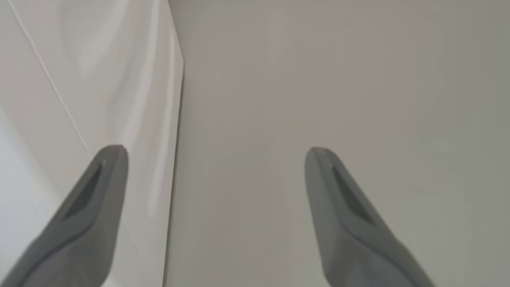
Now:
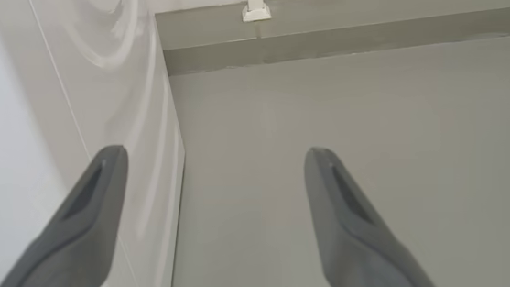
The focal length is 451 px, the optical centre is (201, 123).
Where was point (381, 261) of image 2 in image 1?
on the gripper
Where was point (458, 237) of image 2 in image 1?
out of view
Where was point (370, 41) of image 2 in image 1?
out of view
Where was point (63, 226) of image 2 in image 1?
on the gripper
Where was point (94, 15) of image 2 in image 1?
out of view
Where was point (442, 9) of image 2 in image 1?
out of view
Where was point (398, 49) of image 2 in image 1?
out of view
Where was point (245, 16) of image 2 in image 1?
out of view
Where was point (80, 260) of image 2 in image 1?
on the gripper
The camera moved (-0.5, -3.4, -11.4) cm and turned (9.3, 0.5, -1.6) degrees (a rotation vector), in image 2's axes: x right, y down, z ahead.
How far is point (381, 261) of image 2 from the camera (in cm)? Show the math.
Same point in image 1: it moves with the camera, so can't triangulate
Depth ≈ 7.6 cm
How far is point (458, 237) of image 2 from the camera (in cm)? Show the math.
Same point in image 1: out of view, so can't triangulate
Depth ≈ 62.2 cm
